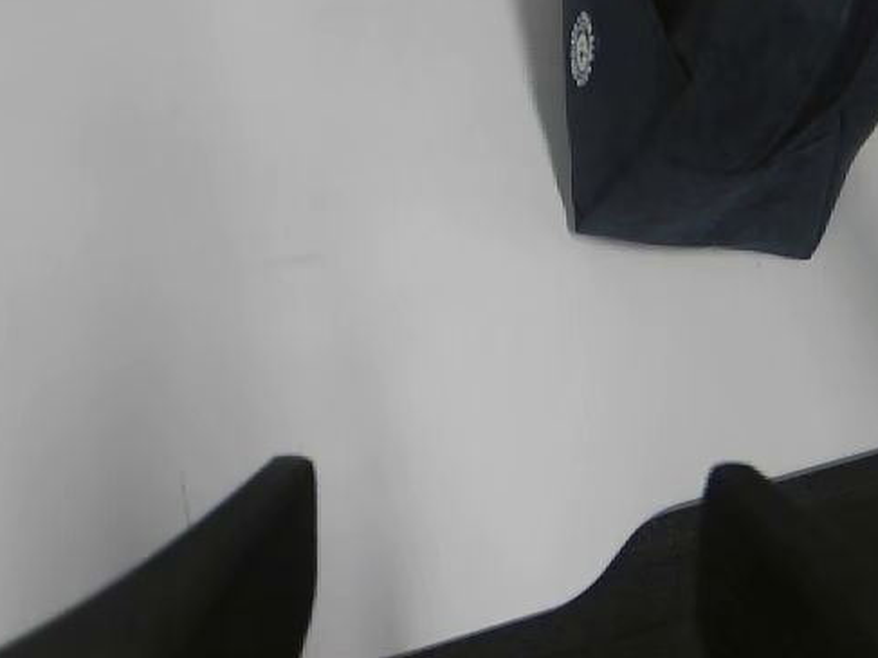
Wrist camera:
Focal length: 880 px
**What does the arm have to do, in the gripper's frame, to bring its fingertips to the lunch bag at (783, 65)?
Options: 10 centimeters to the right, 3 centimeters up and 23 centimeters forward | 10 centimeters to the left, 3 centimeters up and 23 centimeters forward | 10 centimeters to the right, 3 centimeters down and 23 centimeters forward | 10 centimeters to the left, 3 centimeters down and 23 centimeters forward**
10 centimeters to the right, 3 centimeters up and 23 centimeters forward

